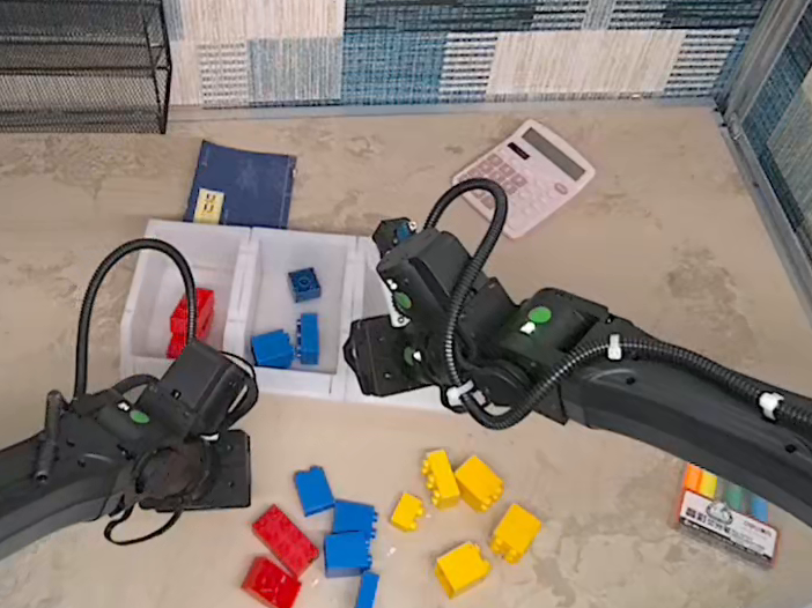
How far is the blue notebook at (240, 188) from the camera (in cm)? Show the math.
Endpoints: (192, 179), (289, 196)
True span ≈ 12.7 cm
Span in the image = sqrt((289 - 192)^2 + (196 - 179)^2) = 98 px
Focal length ≈ 880 px
Depth = focal length * true span / span in the image = 880 * 12.7 / 98 = 114.0 cm
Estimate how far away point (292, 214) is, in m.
1.118
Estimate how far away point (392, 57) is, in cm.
120.7
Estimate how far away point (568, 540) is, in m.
0.862
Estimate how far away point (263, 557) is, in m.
0.846
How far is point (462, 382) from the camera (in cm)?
61.7
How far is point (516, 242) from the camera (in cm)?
108.0
